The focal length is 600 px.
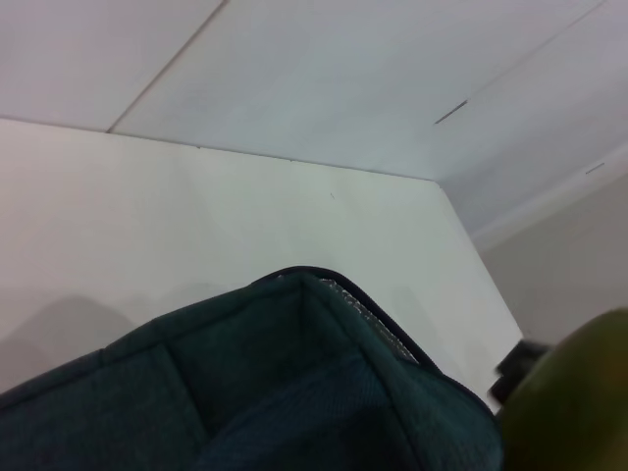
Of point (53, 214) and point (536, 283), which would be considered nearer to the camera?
point (53, 214)

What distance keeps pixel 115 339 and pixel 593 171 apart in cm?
117.3

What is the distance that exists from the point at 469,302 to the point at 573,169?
54.5cm

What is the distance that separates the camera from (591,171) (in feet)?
4.172

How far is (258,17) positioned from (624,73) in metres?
0.604

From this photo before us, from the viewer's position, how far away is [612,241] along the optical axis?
57.52 inches

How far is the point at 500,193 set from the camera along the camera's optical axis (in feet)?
3.775

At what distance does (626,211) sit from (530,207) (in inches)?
10.48

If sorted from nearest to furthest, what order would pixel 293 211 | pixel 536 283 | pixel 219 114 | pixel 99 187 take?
pixel 99 187
pixel 219 114
pixel 293 211
pixel 536 283

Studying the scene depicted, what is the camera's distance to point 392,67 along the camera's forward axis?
0.532 m

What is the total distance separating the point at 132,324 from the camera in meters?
0.391

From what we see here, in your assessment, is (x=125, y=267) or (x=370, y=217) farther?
(x=370, y=217)

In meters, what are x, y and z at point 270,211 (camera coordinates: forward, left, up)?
(0.563, 0.035, 0.025)

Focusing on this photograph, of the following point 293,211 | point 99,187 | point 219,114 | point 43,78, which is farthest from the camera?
point 293,211

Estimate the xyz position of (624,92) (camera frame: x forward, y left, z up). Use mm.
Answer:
(872, -457, 211)

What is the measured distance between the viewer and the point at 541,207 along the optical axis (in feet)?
4.617

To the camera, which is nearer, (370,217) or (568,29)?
(568,29)

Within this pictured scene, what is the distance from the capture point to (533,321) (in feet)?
5.131

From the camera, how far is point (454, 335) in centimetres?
72.3

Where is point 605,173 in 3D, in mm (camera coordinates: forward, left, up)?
(1334, -658, 144)

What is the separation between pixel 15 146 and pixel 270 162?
263 millimetres

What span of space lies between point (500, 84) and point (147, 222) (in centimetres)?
43.5

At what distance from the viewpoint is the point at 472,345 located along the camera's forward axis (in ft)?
2.440
